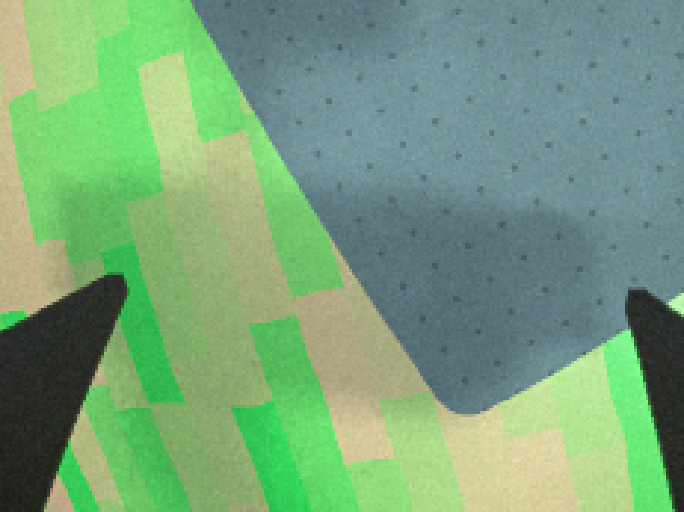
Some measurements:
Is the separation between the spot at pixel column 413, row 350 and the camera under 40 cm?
yep
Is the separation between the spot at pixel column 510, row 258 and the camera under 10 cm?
nope
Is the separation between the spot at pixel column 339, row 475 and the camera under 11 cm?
nope
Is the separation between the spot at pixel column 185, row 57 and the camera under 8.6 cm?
nope
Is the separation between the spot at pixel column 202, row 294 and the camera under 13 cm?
nope
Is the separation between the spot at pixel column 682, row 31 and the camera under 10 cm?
nope
